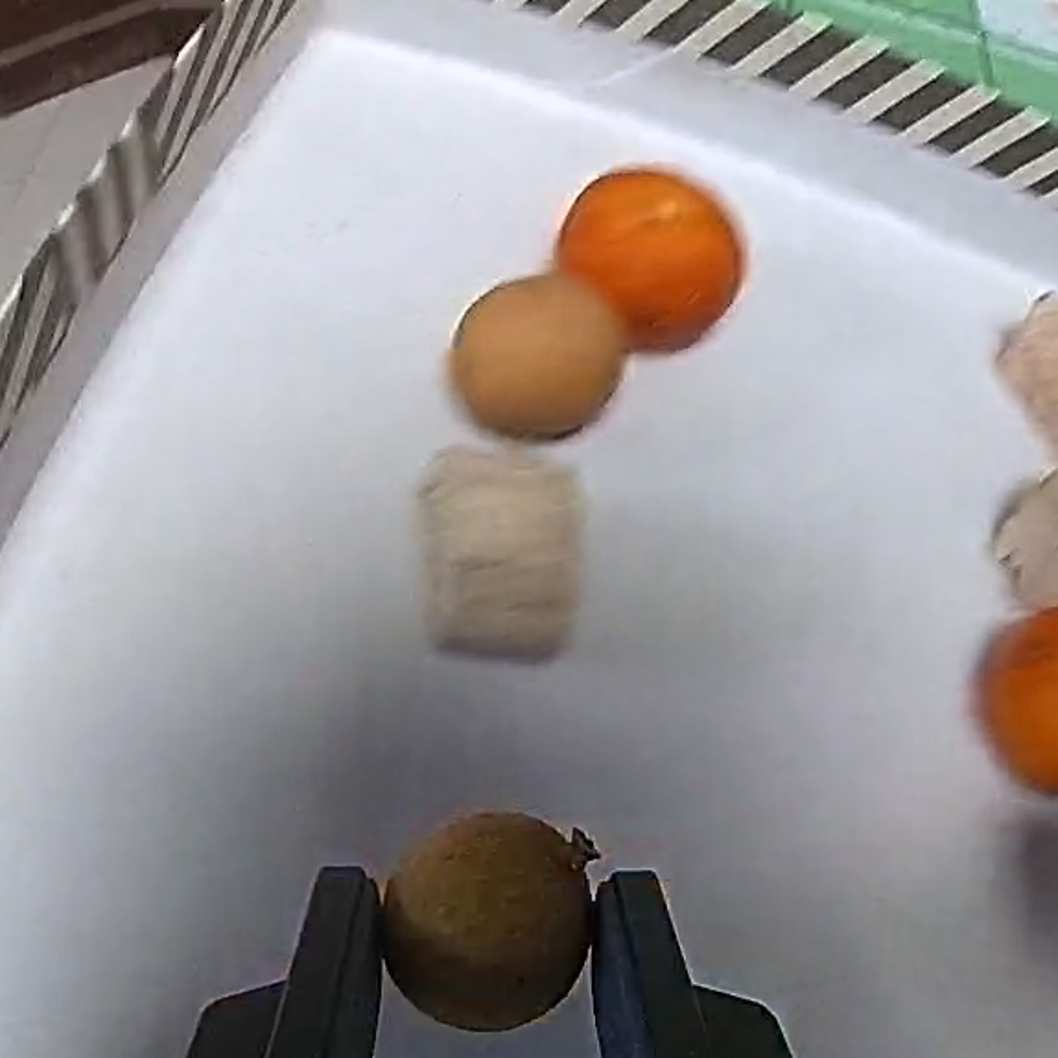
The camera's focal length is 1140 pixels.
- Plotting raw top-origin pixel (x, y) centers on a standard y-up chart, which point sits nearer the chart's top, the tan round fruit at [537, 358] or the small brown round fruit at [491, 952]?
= the small brown round fruit
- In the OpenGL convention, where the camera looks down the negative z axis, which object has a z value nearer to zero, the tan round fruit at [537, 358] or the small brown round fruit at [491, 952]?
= the small brown round fruit
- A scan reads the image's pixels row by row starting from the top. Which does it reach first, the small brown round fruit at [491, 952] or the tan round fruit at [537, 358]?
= the tan round fruit
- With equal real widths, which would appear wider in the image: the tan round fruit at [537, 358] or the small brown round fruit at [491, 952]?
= the small brown round fruit
